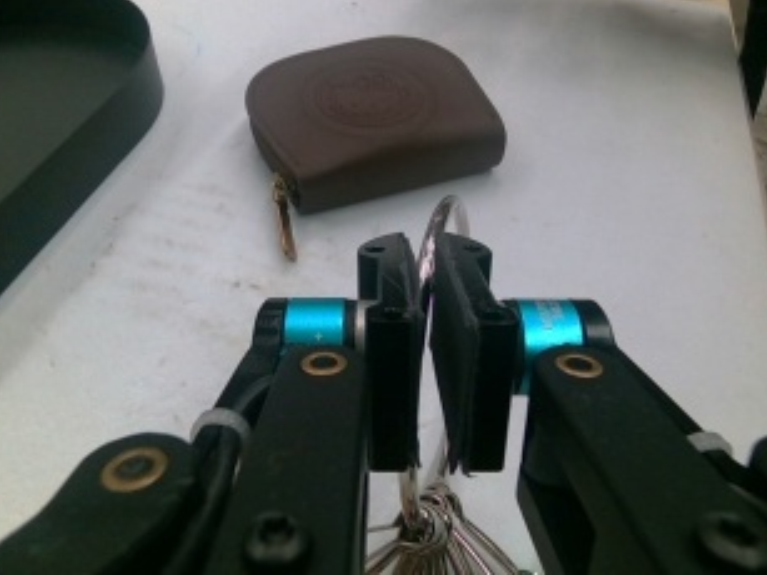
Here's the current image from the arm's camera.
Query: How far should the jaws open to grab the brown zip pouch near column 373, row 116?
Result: 10.6 centimeters
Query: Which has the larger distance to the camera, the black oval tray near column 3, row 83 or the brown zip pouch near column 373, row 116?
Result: the black oval tray
